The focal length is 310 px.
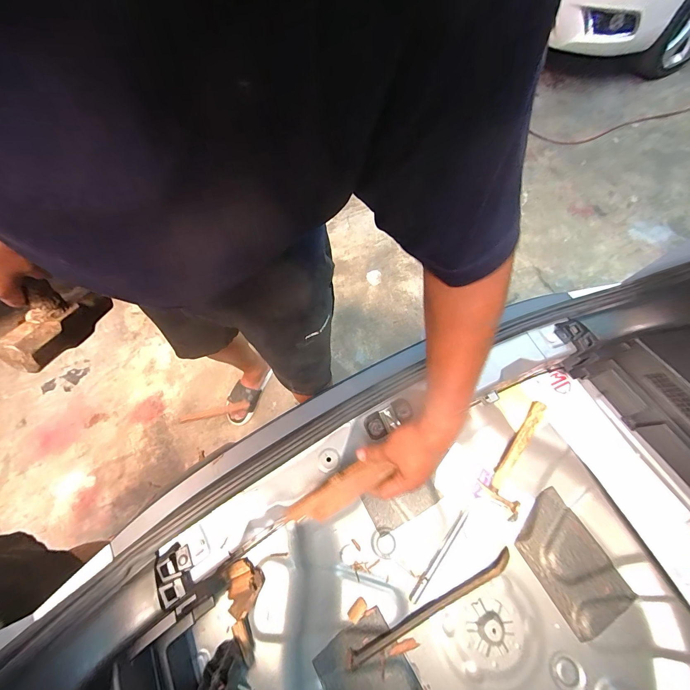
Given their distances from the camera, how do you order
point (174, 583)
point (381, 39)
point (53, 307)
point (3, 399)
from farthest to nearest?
point (3, 399) → point (53, 307) → point (174, 583) → point (381, 39)

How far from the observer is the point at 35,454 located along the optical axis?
1120 mm

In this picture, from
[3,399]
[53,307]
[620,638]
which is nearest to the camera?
[53,307]

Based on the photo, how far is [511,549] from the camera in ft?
2.114

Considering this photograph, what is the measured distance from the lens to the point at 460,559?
64.7cm

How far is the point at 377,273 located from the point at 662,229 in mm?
1538

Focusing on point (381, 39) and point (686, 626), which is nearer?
point (381, 39)

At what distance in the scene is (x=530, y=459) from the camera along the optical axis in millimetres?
676

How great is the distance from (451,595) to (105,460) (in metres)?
1.178

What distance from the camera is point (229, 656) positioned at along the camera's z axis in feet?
1.637

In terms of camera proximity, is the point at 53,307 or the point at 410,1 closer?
the point at 410,1

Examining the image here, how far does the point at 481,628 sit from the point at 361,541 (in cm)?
25.6

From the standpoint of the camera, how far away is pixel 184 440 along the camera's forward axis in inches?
45.87

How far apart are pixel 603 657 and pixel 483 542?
25.4cm

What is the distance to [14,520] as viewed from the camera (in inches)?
40.61

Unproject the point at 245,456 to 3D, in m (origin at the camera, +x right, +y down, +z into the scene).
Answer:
(-0.187, 0.208, 0.587)

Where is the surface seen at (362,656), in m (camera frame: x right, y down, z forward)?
(0.033, 0.566, 0.571)

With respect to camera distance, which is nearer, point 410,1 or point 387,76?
point 410,1

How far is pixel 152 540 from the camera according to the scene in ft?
1.591

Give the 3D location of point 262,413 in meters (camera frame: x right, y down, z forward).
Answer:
(-0.320, 0.267, 1.219)

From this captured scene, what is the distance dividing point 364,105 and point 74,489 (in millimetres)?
1421

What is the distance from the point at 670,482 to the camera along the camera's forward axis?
613mm

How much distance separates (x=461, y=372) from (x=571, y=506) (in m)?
0.567
